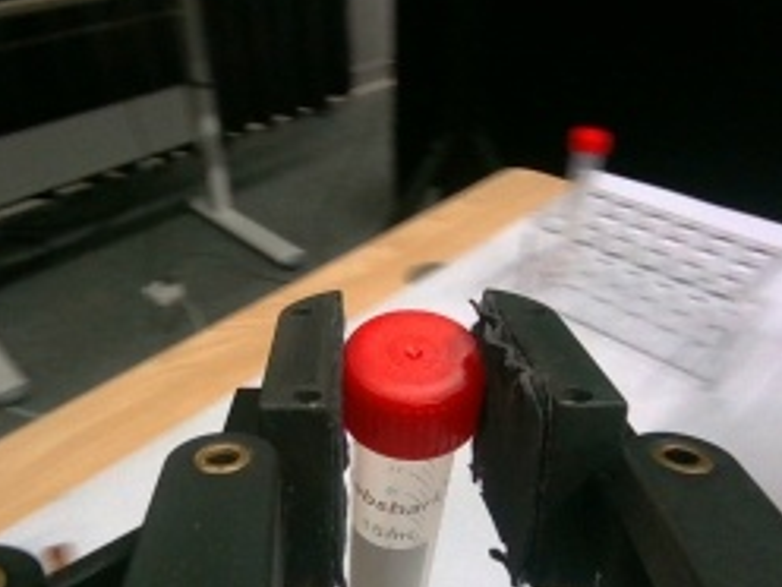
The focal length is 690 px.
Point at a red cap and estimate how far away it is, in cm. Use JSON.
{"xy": [414, 373], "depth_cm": 9.3}
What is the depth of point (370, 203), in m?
2.04
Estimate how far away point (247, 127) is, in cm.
248.8
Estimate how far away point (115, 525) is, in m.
0.38
